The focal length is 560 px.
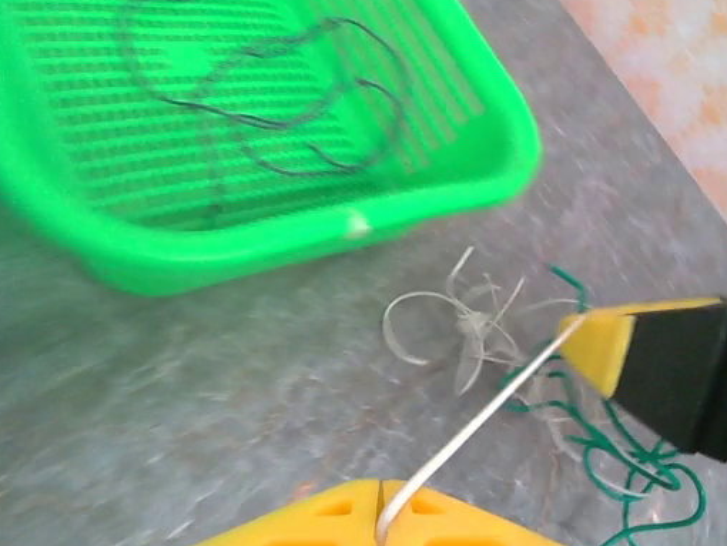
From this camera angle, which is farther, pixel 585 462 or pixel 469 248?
pixel 469 248

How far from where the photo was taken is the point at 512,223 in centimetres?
42.0

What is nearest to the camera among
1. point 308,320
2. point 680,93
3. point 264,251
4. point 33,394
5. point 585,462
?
point 264,251

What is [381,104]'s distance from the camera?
14.83 inches

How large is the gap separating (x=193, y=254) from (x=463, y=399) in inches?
7.67

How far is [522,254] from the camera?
0.407 m

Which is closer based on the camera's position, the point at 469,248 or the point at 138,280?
the point at 138,280

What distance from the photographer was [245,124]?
1.132ft

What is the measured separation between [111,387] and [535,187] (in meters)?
0.349

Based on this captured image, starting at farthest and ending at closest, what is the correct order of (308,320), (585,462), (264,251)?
(585,462)
(308,320)
(264,251)

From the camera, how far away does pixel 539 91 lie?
53.6cm

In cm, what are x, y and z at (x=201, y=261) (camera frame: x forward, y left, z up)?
(18.5, 5.3, 0.4)

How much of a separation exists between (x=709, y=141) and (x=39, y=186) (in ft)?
2.312

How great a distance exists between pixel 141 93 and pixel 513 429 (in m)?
0.290

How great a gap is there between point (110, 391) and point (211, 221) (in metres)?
0.102

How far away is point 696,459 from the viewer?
1.240 feet

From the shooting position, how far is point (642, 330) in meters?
0.214

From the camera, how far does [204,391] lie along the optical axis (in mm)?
261

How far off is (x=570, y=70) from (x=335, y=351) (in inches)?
17.63

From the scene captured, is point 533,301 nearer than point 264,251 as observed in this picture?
No

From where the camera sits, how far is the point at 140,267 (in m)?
0.179

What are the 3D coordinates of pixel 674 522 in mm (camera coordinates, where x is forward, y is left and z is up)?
(338, -195, -156)

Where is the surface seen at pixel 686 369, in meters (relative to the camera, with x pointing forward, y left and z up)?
(0.206, -0.121, -0.036)
